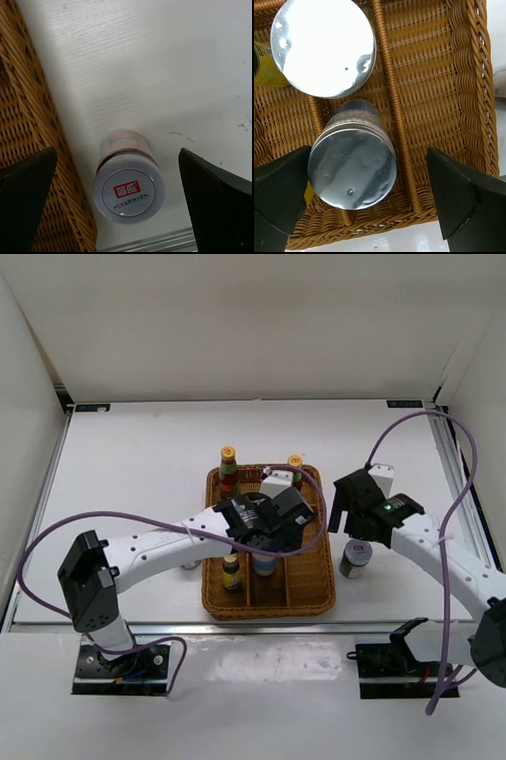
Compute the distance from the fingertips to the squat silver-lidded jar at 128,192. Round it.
About 4 cm
